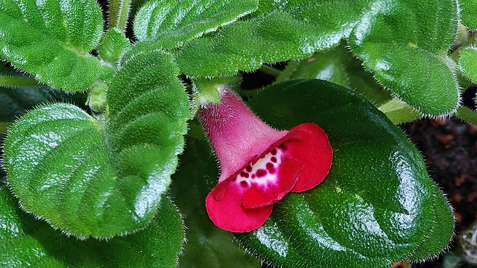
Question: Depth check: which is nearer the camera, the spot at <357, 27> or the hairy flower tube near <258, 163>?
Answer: the spot at <357, 27>

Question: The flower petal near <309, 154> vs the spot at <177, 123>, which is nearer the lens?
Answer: the spot at <177, 123>

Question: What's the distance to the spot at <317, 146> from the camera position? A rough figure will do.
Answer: 175 millimeters

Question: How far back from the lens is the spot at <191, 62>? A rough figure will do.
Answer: 160 millimeters

